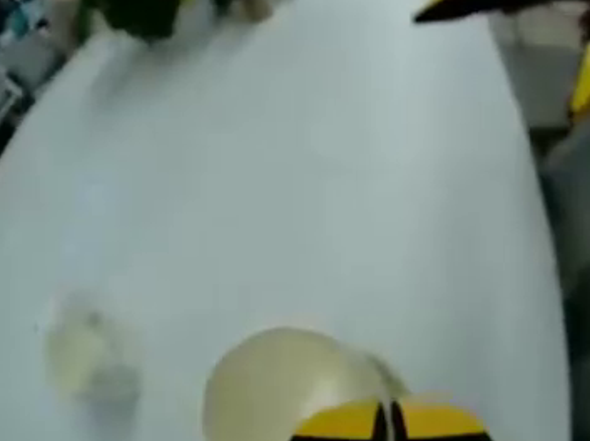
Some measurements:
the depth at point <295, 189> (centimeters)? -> about 37.2cm
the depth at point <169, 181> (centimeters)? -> about 43.4cm
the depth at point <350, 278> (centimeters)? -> about 30.4cm
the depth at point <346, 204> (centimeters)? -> about 34.5cm
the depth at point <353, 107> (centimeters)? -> about 42.0cm
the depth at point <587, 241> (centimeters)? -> about 24.0cm
